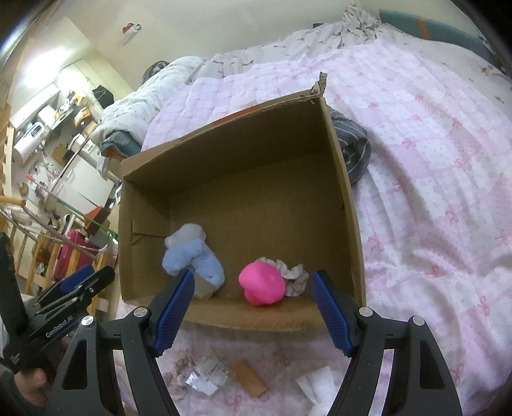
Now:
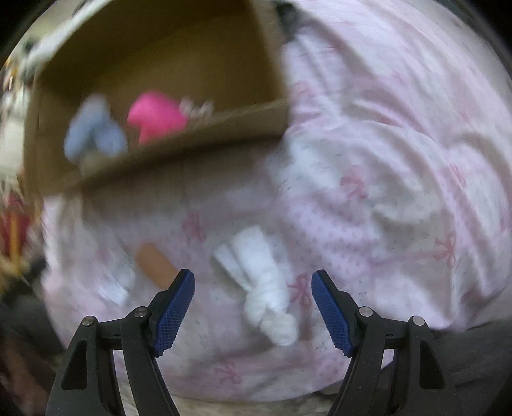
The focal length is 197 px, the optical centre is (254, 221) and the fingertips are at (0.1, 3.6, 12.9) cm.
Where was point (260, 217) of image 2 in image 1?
[331, 361]
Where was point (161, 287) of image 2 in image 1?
[248, 392]
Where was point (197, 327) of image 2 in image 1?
out of view
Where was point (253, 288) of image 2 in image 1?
[318, 403]
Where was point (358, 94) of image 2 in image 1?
[417, 243]
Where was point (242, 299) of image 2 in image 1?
[307, 406]
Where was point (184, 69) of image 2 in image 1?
[274, 207]
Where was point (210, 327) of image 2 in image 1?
out of view
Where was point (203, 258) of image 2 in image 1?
[284, 377]
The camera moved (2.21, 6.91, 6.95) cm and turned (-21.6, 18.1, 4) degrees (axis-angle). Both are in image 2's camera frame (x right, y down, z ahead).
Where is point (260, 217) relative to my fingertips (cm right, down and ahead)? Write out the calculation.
Same point in image 1: (331, 361)
Lens distortion: too large to triangulate
Depth ≈ 13.6 cm
Right of the camera = (x − centre x) × depth ÷ focal length = (260 − 254) × 13.6 ÷ 197 = 0.4 cm
Down from the camera = (y − centre y) × depth ÷ focal length = (217 − 221) × 13.6 ÷ 197 = -0.3 cm
From the fingertips = (right, down, depth) − fingertips = (0.4, -0.3, 13.6) − (0.1, 3.6, 12.9) = (0.3, -3.9, 0.7) cm
Between the fingers? no
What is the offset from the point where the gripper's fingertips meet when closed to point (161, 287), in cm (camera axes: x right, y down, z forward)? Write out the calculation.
Same point in image 1: (248, 392)
Lens distortion: too large to triangulate
Depth ≈ 15.1 cm
Right of the camera ≈ -8.1 cm
Down from the camera ≈ 5.7 cm
From the fingertips = (right, down, depth) − fingertips = (-8.1, 5.7, 15.1) − (0.1, 3.6, 12.9) = (-8.2, 2.1, 2.2) cm
Between the fingers? no
